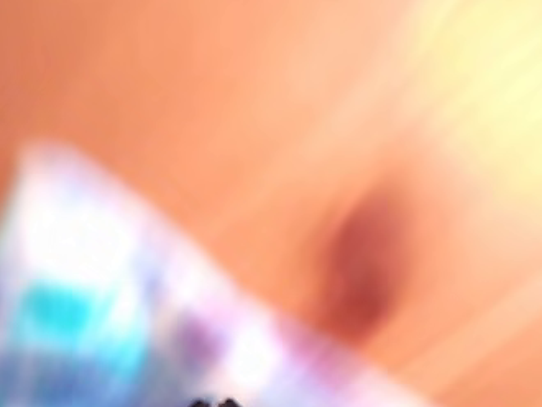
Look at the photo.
(1) Depth reading at the spot at pixel (207, 132), in metres? No need to be exact.
Solution: 0.17
(2) How far is the spot at pixel (309, 286) from me, looking through this camera, in metres? No need to be exact.
Solution: 0.17
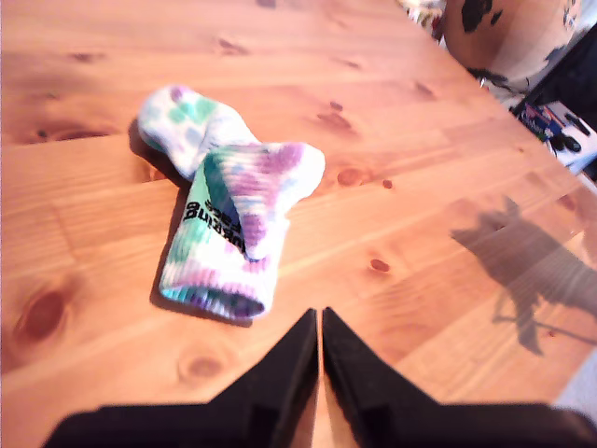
(3) Depth reading at the spot at pixel (533, 376), in metres? No need to be exact.
Solution: 0.33
(4) How far is the spot at pixel (548, 18) from me, looking through this camera, in metres? No need to be exact.
Solution: 0.77
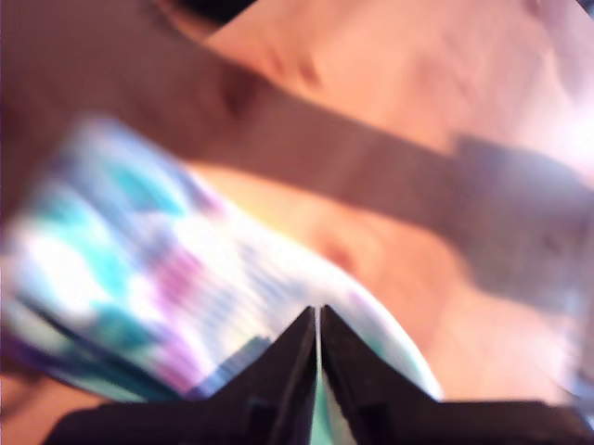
(5) Depth reading at the spot at pixel (301, 356), in metres? No need to be exact.
Solution: 0.10
(6) How far is the spot at pixel (280, 162) from me, looking through this camera, in metres? No need to be exact.
Solution: 0.21
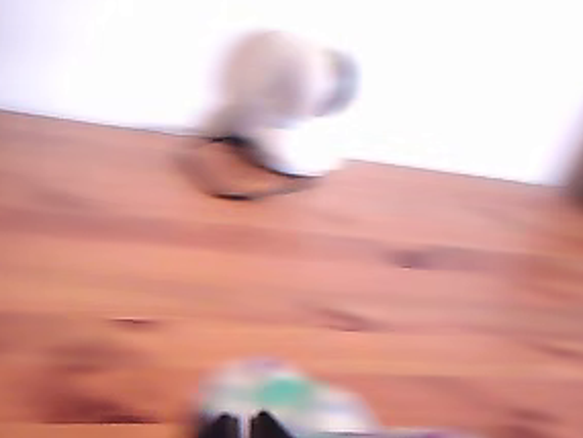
(7) Depth reading at the spot at pixel (316, 371), in metres? No need to be exact.
Solution: 0.52
(8) How far is the spot at pixel (162, 234) from me, looking through this camera, in metres? No need to be exact.
Solution: 0.63
